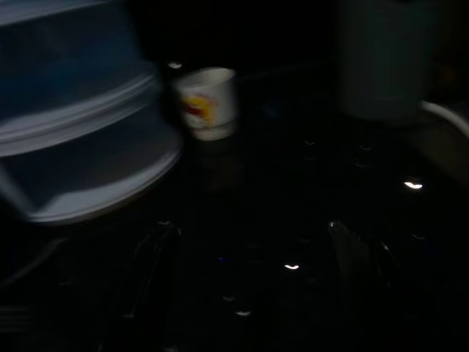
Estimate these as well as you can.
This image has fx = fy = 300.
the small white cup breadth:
7 cm
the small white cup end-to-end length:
11 cm
